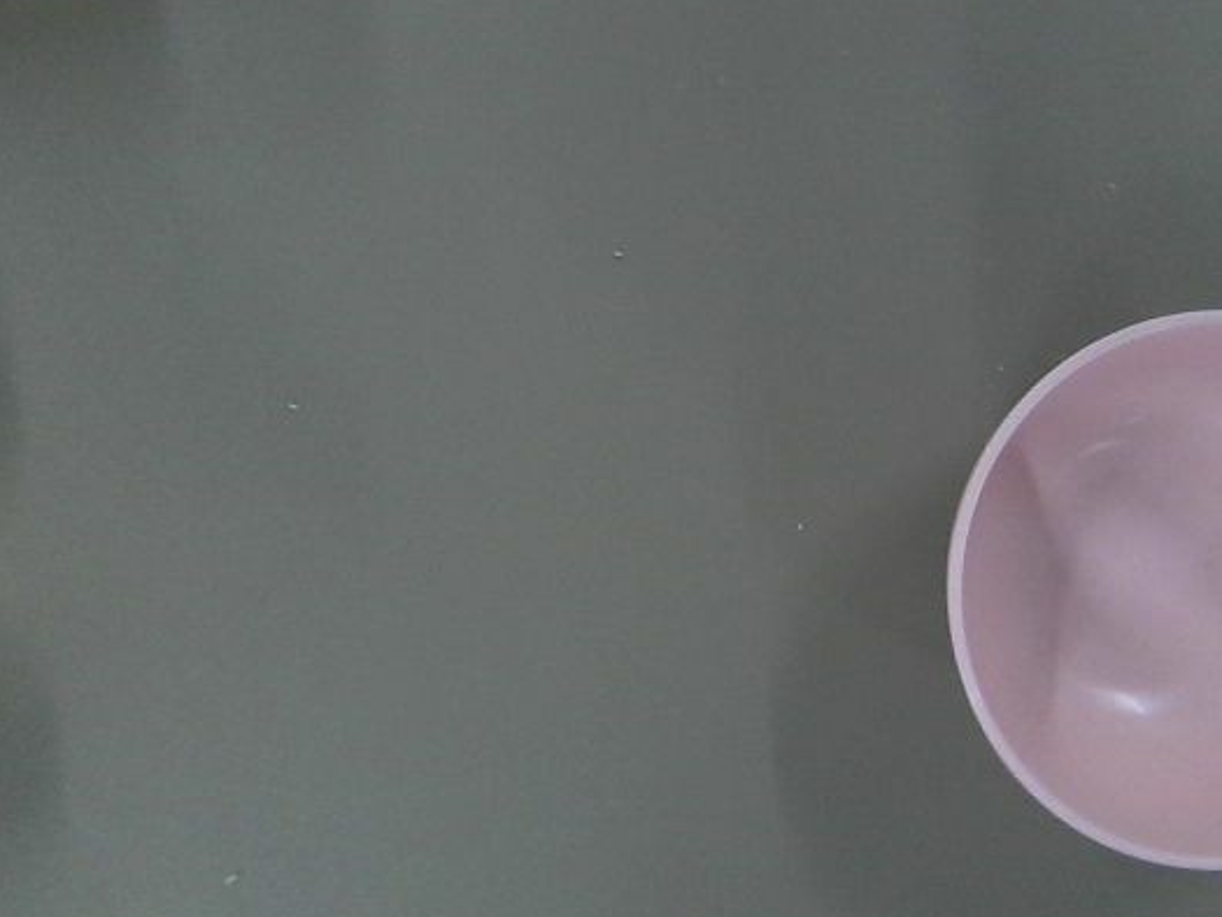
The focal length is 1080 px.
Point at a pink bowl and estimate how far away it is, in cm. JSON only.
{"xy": [1220, 557], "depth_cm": 30.8}
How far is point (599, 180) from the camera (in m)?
0.308
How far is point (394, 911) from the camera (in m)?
0.300
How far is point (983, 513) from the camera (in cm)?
28.3
